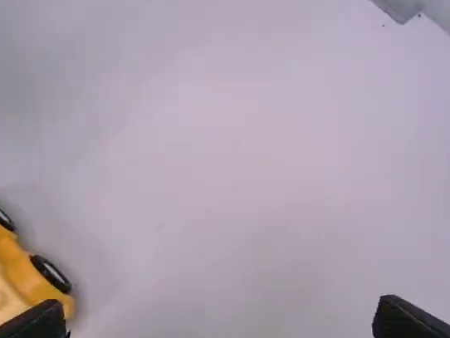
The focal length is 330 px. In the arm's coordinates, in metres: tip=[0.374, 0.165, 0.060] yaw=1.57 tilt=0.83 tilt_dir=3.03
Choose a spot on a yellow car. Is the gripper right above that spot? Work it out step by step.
Yellow car: pixel (1, 280)
Going straight down, the gripper lands at: (200, 318)
Offset right in the picture ≈ -0.093 m
Offset up in the picture ≈ 0.016 m
Picture right, in the arm's axes = (cos(yaw), sin(yaw)) = (cos(1.57), sin(1.57)) = (0.001, 1.000)
Picture up, in the arm's axes = (-sin(yaw), cos(yaw)) = (-1.000, 0.001)
Move = offset right * picture right + offset up * picture up = -0.093 * (0.001, 1.000) + 0.016 * (-1.000, 0.001) = (-0.016, -0.093) m
Target = tip + move = (0.374, 0.165) + (-0.016, -0.093) = (0.358, 0.072) m
Length of the move = sqrt((-0.016)^2 + (-0.093)^2) = 0.094 m
Lined up (within 0.02 m)? 0.094 >= 0.02, so no
